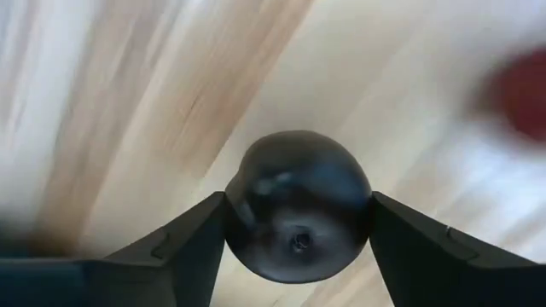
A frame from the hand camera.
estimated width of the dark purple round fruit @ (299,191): 47 millimetres
